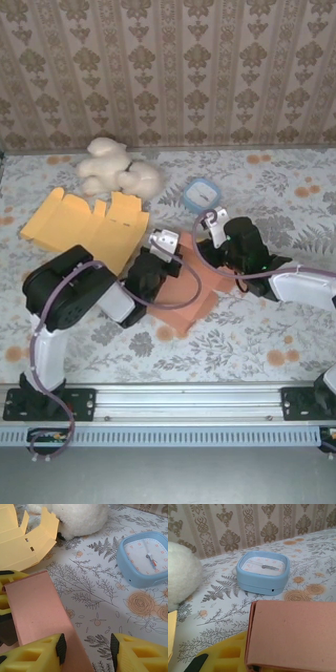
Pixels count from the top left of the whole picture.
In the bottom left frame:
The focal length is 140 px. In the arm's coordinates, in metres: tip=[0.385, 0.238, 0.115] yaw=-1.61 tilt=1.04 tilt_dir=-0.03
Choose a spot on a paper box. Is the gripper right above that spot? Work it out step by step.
Paper box: pixel (40, 609)
Where the gripper would land: (88, 659)
Offset right in the picture ≈ -0.038 m
Offset up in the picture ≈ 0.025 m
Picture right, in the arm's axes = (cos(yaw), sin(yaw)) = (cos(-1.61), sin(-1.61)) = (-0.039, -0.999)
Picture up, in the arm's axes = (-sin(yaw), cos(yaw)) = (0.999, -0.039)
Move = offset right × picture right + offset up × picture up = -0.038 × (-0.039, -0.999) + 0.025 × (0.999, -0.039) = (0.026, 0.037) m
Target = tip + move = (0.385, 0.238) + (0.026, 0.037) = (0.411, 0.275) m
Distance to move = √(0.026² + 0.037²) = 0.045 m
Lined up (within 0.02 m)? 0.045 ≥ 0.02, so no
